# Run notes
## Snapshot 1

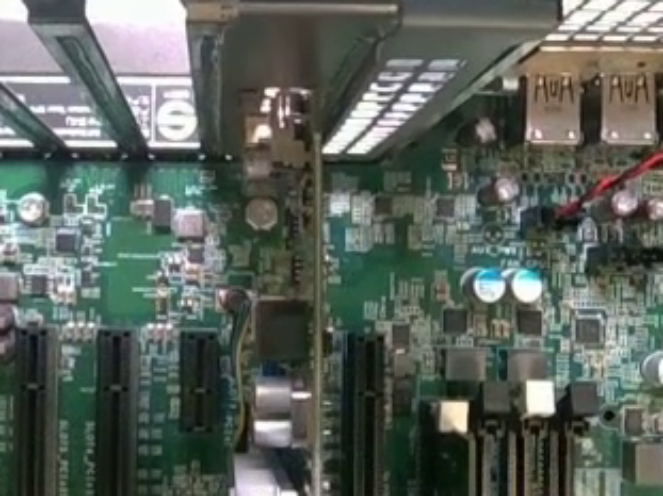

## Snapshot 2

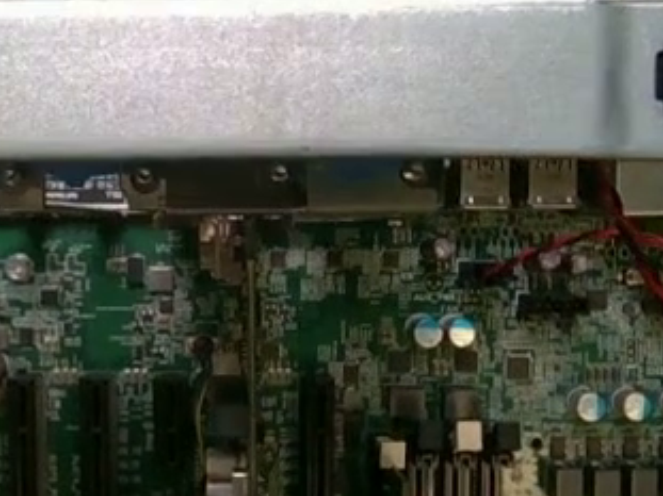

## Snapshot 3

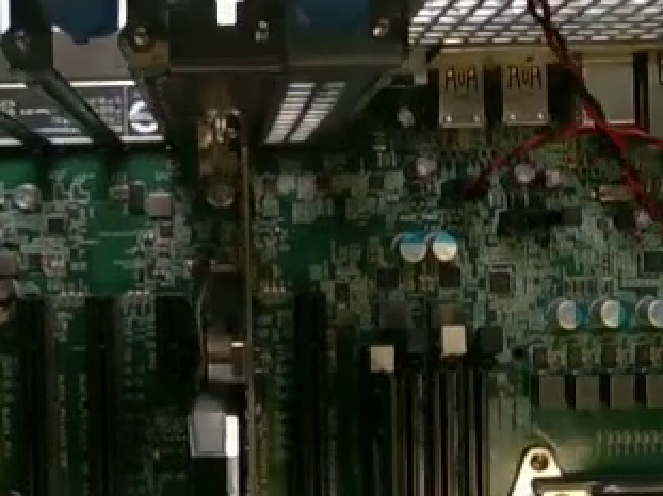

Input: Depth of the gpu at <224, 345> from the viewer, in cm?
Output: 19.1
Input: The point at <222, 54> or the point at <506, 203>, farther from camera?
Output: point at <506, 203>
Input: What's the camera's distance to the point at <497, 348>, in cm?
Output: 24.4
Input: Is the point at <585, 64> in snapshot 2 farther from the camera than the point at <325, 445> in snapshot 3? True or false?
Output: false
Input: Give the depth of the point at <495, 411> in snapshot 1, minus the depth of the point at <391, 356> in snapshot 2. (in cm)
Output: -4.1
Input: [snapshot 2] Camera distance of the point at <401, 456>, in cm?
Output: 22.5
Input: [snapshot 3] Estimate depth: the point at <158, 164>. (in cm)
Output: 24.9
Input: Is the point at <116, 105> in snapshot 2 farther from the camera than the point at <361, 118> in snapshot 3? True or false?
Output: false
